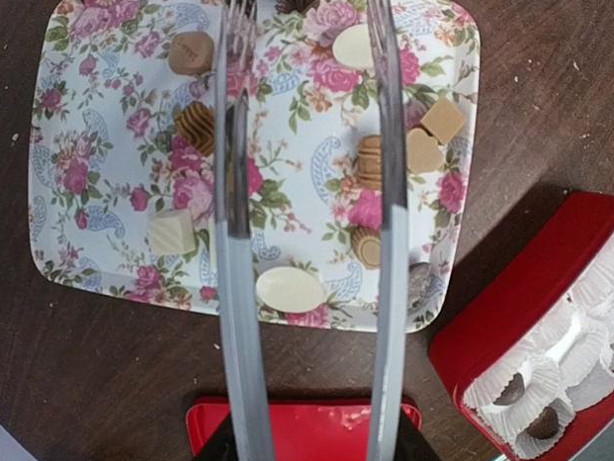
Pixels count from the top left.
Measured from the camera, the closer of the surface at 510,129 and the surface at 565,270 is the surface at 565,270.
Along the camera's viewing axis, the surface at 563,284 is 6.0 in out.
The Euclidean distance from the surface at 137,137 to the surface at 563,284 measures 10.8 in.
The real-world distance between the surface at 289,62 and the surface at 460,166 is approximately 4.7 in.
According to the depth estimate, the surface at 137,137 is 7.5 in from the camera.
